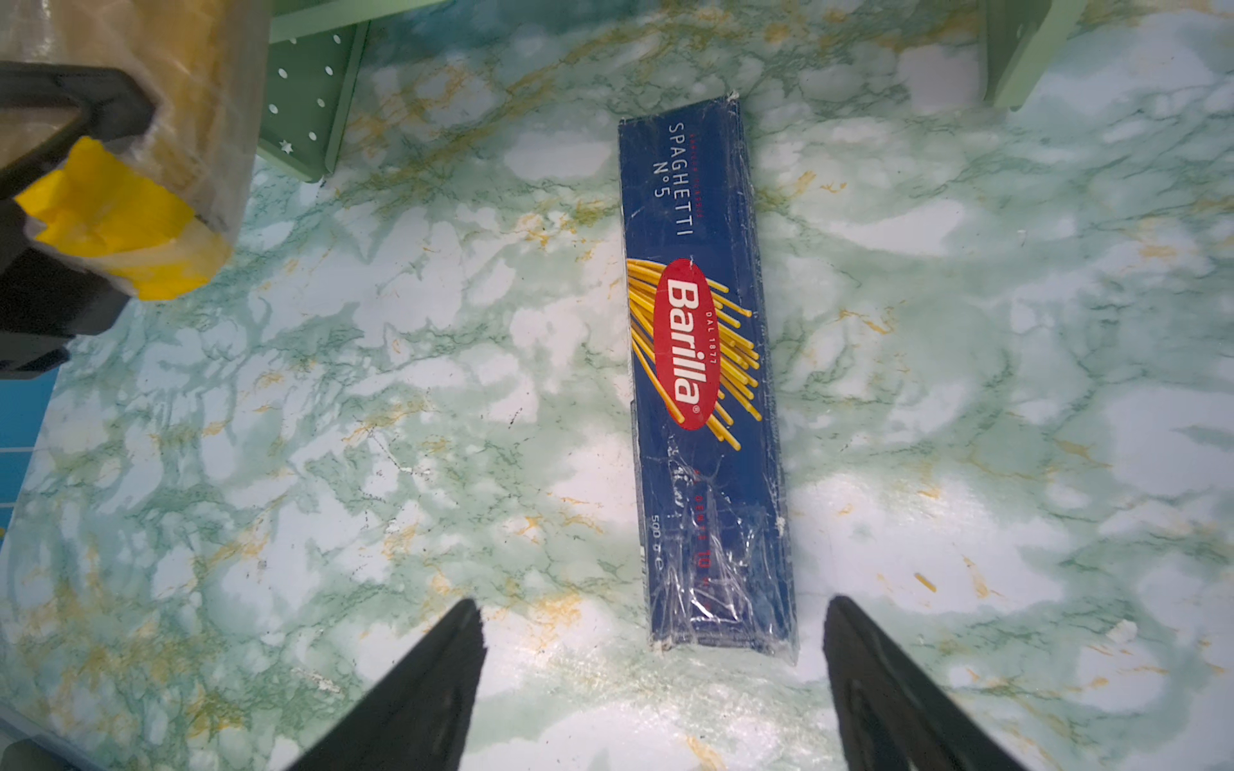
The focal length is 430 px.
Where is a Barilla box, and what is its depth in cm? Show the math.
Pixel: (717, 563)
Edges: (674, 110), (725, 646)
Apparent size = √((725 - 674)² + (646 - 110)²) = 538 px
True size ≈ 26.0 cm
Depth = focal length × true size / apparent size = 430 × 26.0 / 538 = 20.8 cm
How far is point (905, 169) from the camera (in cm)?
23.7
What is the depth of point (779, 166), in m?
0.258
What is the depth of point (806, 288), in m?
0.240
